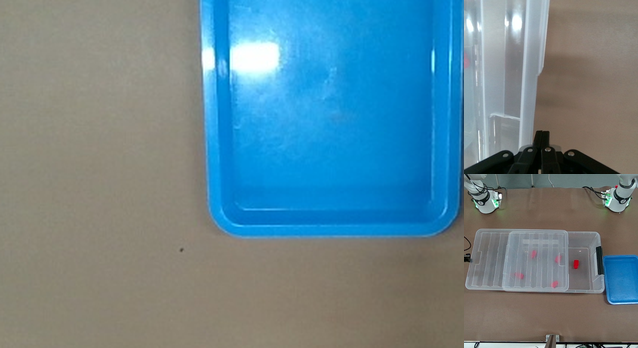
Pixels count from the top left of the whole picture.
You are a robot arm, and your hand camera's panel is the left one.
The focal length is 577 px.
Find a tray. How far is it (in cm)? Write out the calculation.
Position in the image: (334, 70)
Endpoints: (202, 71), (463, 68)
Apparent size = sqrt((463 - 202)^2 + (71 - 68)^2) = 261 px
True size ≈ 26.7 cm
Distance from the camera = focal length * true size / apparent size = 577 * 26.7 / 261 = 59.0 cm
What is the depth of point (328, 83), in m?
0.611
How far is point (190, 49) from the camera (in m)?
0.609
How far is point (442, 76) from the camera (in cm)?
59.4
